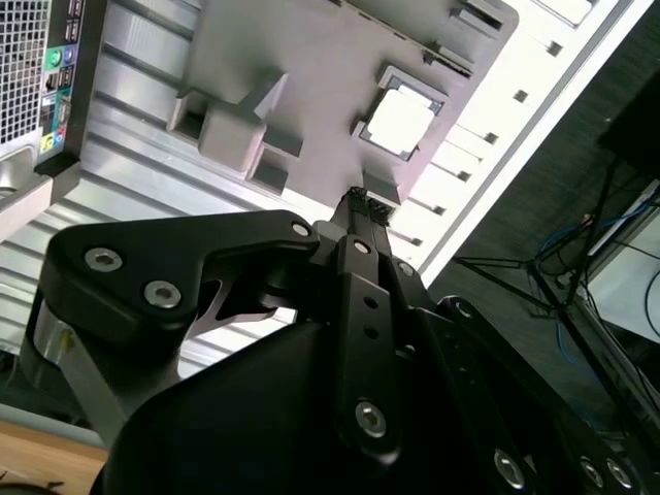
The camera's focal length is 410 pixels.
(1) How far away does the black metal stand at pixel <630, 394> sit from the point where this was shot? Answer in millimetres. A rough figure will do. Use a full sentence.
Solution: Looking through the camera, the black metal stand at pixel <630, 394> is about 1013 millimetres away.
